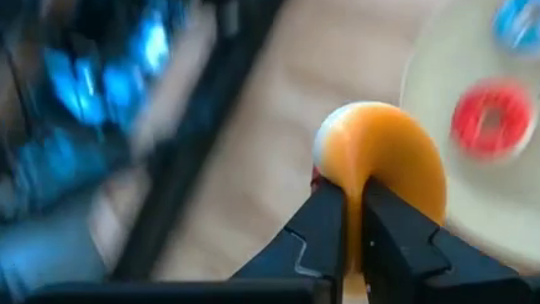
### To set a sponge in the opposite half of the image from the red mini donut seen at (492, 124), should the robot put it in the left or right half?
left

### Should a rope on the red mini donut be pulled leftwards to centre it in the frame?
yes

